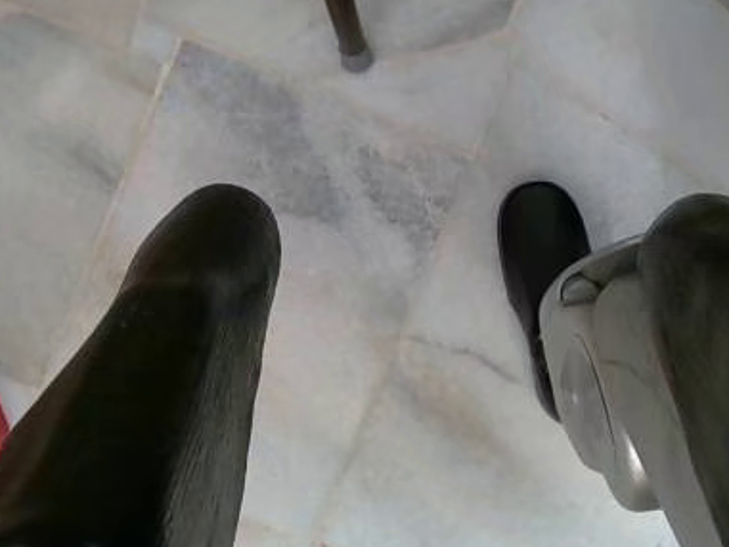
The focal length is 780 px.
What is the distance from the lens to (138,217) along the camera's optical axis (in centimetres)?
67.0

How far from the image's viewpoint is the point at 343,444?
667mm

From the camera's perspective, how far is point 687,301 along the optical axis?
8.9 cm

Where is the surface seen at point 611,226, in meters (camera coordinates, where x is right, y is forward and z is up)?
(0.198, 0.612, 0.037)

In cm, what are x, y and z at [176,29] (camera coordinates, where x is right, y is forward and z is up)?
(-15.8, 64.4, 20.5)

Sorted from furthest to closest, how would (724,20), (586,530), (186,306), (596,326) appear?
(586,530) → (724,20) → (596,326) → (186,306)

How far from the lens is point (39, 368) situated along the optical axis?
0.700 meters

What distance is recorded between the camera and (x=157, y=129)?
65.7 cm

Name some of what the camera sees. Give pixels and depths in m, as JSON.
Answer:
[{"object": "marble floor", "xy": [364, 186], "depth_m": 0.638}]

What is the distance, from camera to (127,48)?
0.652 metres

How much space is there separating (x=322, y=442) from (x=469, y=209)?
233 mm

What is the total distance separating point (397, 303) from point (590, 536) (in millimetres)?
249

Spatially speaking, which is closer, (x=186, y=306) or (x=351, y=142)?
(x=186, y=306)

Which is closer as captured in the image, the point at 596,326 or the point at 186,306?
the point at 186,306

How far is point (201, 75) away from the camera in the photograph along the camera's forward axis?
2.117 feet

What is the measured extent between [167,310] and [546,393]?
1.932ft

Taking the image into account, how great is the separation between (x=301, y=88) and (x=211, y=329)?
0.586 m

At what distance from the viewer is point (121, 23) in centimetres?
65.0
